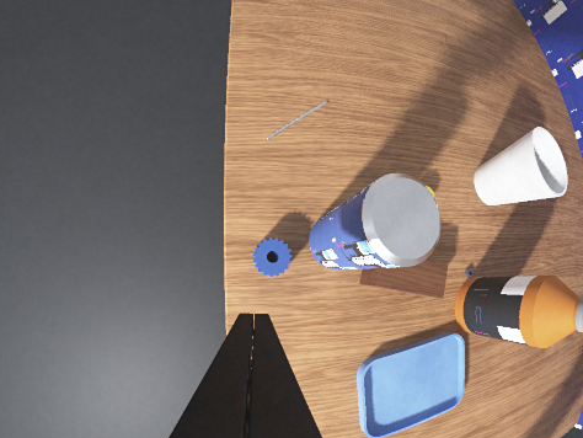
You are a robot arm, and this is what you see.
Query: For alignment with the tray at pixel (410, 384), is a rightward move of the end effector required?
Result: yes
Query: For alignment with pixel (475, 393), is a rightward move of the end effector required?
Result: yes
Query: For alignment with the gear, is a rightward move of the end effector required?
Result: yes
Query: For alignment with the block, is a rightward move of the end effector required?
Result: yes
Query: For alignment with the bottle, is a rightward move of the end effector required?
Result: yes
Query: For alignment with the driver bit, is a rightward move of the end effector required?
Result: yes
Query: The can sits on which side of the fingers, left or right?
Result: right
